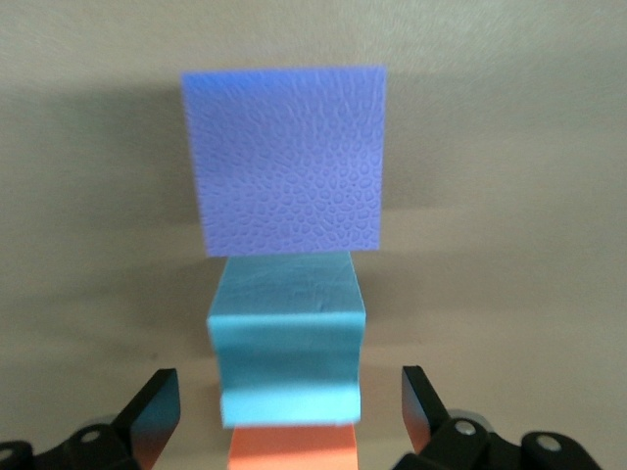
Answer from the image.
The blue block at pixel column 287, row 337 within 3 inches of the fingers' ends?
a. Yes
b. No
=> a.
